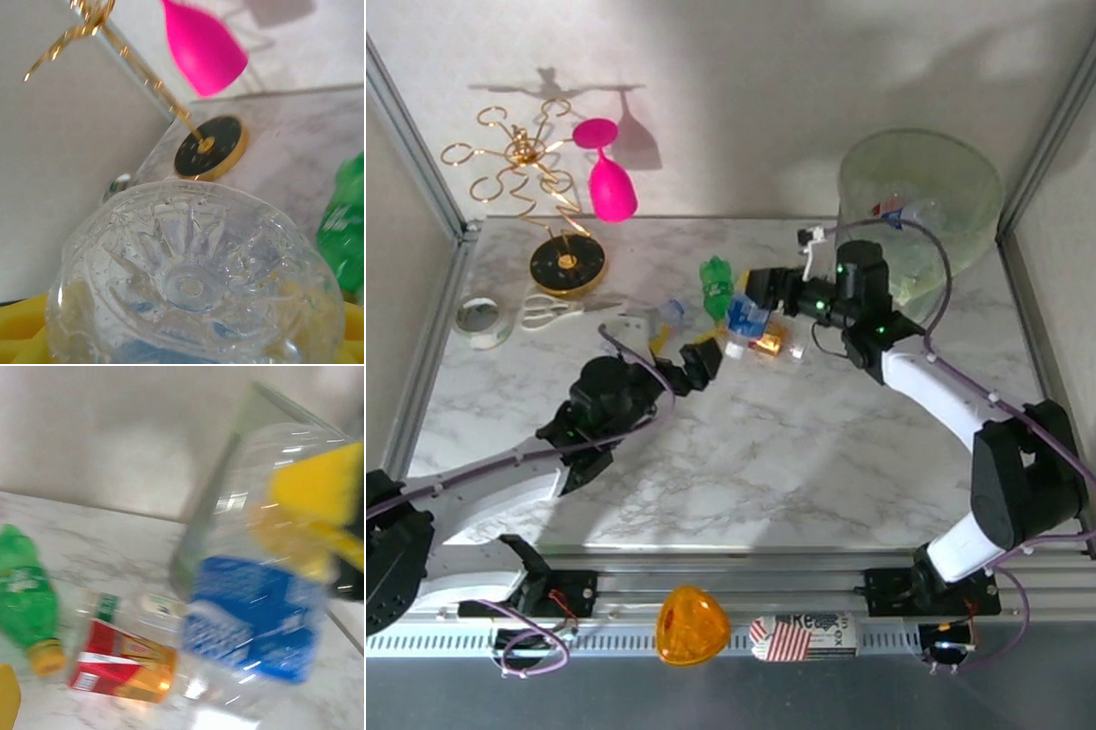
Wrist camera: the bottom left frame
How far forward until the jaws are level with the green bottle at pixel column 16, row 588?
7.5 inches

